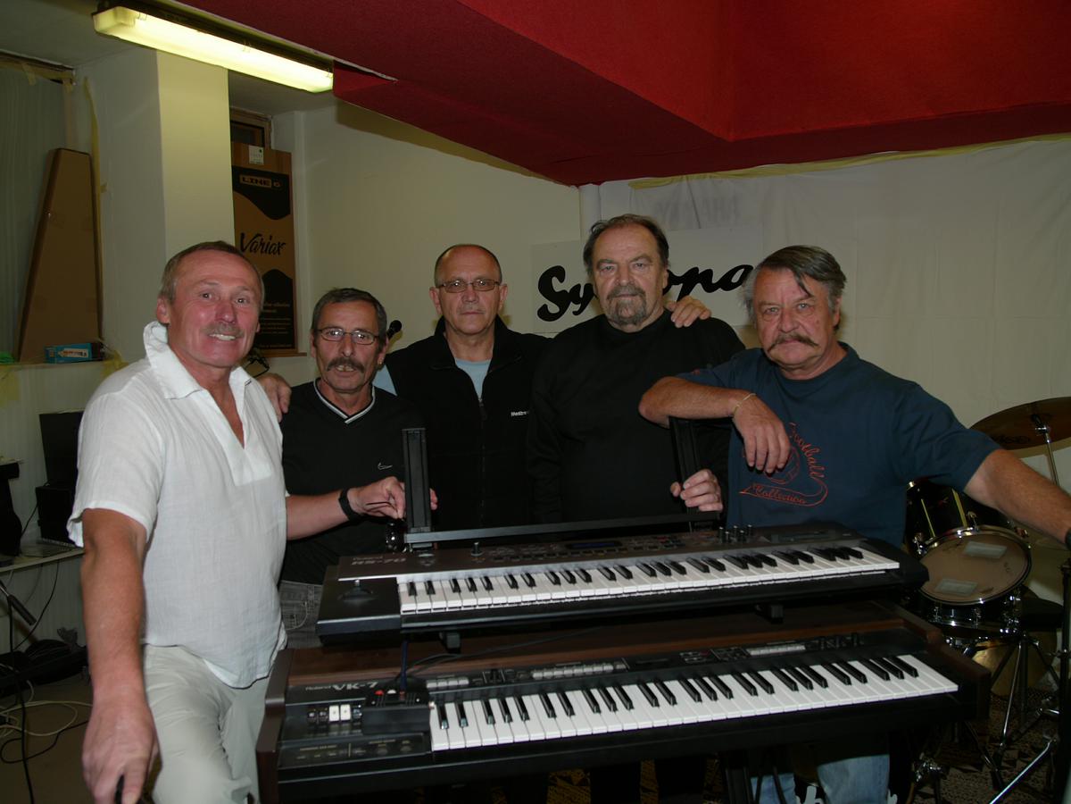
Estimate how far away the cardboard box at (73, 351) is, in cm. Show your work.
Edges: (44, 355), (102, 351)
Actual size ≈ 25.3 cm
Apparent size = √((102 − 44)² + (355 − 351)²) = 58 px
Focal length ≈ 870 px
Distance = focal length × actual size / apparent size = 870 × 25.3 / 58 = 379.5 cm
